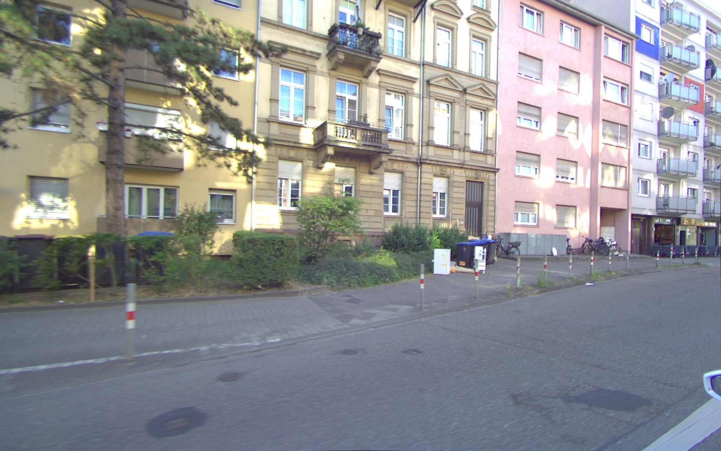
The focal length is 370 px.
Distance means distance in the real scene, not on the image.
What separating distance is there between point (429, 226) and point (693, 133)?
30.3 meters

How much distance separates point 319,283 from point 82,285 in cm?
480

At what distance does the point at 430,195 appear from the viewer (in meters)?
21.5

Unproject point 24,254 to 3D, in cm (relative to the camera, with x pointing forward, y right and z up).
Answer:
(689, -632, -46)

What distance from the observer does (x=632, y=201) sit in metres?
27.7

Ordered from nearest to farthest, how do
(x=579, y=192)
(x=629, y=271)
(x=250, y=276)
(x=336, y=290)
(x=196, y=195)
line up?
(x=250, y=276) < (x=336, y=290) < (x=196, y=195) < (x=629, y=271) < (x=579, y=192)

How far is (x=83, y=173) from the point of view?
1254 cm

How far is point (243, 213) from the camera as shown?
49.1 ft

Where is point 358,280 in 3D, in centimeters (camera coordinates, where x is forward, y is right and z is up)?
(1016, -14, -139)

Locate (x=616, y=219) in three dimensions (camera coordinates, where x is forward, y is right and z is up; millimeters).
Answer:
(27384, 18742, 630)

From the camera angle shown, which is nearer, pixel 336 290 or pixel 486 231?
pixel 336 290

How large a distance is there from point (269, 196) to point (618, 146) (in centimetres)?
2530

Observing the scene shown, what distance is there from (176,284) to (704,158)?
45.1 meters

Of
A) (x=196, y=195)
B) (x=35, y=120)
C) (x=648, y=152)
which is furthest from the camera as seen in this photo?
(x=648, y=152)

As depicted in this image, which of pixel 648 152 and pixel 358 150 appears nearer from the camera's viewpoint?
pixel 358 150

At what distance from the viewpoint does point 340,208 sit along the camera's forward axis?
36.6ft

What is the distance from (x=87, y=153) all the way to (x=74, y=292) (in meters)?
7.65

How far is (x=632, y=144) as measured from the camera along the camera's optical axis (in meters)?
27.7

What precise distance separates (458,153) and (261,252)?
47.7ft

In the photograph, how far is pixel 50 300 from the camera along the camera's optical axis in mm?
6631

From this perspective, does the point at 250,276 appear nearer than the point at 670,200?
Yes

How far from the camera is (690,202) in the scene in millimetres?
29745

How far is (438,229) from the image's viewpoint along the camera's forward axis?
16865 millimetres
